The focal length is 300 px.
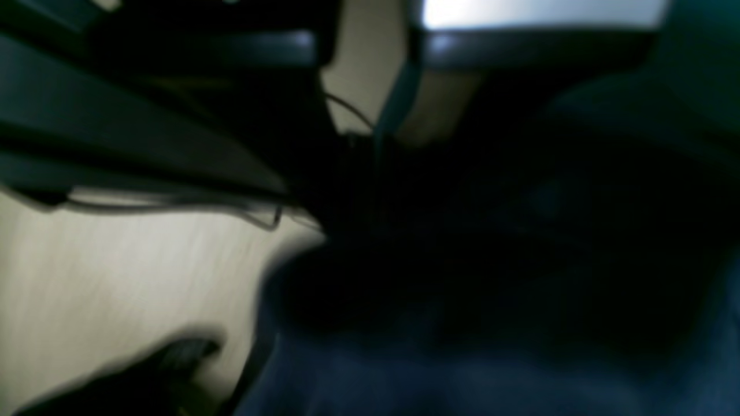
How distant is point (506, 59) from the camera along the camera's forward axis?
0.131 feet

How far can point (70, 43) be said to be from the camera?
0.292 feet

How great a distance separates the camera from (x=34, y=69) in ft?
0.267

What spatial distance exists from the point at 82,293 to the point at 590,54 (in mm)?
1147

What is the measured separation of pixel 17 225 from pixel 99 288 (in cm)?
34.9

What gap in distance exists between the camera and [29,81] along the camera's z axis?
0.266 feet

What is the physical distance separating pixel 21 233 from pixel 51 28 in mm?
1205

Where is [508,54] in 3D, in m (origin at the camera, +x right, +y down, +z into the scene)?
(0.018, -0.020, 0.040)

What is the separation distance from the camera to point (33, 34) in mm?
78

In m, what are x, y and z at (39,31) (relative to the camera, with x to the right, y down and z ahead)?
(-0.091, -0.048, 0.080)

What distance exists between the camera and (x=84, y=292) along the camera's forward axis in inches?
32.61

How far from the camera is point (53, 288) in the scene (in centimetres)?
83.9

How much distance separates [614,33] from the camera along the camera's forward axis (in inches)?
1.53

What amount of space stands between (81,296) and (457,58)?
3.736ft

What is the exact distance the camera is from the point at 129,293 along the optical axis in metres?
0.815

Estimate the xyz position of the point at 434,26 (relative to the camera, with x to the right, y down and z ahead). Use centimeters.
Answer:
(0.8, -2.3, 4.0)
